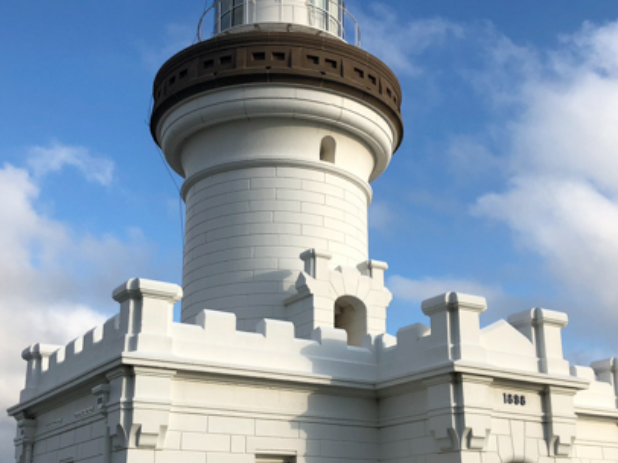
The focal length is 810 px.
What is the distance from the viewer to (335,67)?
58.8ft

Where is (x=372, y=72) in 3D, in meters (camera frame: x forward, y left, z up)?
(18.60, -1.44, 3.61)

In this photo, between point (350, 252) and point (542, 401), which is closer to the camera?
point (542, 401)

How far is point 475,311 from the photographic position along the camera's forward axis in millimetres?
13149

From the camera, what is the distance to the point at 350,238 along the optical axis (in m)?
17.9

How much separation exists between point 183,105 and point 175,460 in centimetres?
879

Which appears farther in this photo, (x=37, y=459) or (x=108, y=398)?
(x=37, y=459)

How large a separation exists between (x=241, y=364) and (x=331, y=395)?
6.02 feet

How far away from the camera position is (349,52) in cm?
1822

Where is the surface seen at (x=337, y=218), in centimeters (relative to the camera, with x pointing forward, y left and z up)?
(1775, -62, 28)

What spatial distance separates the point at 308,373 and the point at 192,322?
451cm

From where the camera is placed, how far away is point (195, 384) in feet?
41.0

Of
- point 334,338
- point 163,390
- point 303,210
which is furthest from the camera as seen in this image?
point 303,210

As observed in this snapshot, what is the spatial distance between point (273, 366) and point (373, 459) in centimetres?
249

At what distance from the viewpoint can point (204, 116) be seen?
58.5 ft

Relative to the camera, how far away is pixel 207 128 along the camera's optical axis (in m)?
18.2

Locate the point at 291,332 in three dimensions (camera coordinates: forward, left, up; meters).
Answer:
(13.85, 0.30, -1.74)

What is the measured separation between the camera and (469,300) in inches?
513

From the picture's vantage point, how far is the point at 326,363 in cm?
1387

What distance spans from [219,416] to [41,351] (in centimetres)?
533

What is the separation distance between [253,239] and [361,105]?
3941 mm

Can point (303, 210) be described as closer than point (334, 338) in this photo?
No

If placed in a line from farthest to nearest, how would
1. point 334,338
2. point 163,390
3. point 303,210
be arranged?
point 303,210, point 334,338, point 163,390
